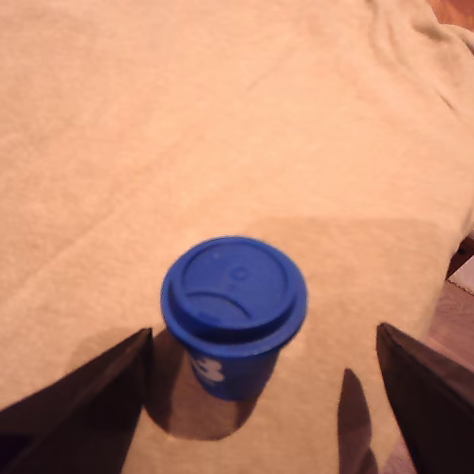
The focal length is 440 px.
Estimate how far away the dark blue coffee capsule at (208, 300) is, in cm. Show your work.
Physical size ≈ 3.3 cm
Opposite edges: (166, 274), (284, 346)
Size in pixels = √((284 - 166)² + (346 - 274)²) = 138 px
Distance from the camera = focal length · physical size / size in pixels = 440 · 3.3 / 138 = 10.5 cm
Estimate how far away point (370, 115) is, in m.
0.221
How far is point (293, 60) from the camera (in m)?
0.236
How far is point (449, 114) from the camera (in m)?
0.232
